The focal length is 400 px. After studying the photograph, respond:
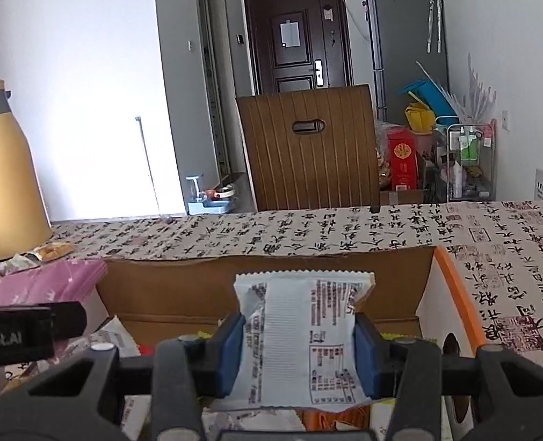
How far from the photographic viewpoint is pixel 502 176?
5.547ft

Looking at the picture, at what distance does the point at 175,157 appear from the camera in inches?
110.73

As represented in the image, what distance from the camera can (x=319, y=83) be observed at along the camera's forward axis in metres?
4.54

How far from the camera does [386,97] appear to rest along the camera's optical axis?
2.80 m

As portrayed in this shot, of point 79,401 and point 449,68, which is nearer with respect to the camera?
point 79,401

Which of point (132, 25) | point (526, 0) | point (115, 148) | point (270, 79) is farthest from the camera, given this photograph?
point (270, 79)

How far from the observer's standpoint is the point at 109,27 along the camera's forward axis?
8.298ft

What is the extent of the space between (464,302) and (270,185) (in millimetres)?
956

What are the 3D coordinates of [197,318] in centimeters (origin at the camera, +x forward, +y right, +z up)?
(35.9, -6.9, -9.1)

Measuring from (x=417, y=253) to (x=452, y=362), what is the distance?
0.22 metres

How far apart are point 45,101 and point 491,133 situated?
10.543 ft

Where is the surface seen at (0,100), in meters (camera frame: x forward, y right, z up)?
(0.567, -0.484, 0.213)

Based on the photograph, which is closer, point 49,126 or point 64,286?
point 64,286

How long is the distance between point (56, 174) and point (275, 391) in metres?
3.50

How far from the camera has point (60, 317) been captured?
15.7cm

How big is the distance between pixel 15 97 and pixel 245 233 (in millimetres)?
3391

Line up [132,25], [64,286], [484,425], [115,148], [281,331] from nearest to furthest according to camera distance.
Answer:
[484,425] → [281,331] → [64,286] → [132,25] → [115,148]

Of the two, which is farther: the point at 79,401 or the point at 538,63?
the point at 538,63

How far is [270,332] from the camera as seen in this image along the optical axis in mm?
131

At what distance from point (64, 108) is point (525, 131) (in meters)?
3.11

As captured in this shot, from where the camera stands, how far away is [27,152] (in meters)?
0.62

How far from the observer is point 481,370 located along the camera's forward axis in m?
0.07

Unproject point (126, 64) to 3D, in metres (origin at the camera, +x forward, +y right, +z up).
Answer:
(2.613, -1.062, 1.130)
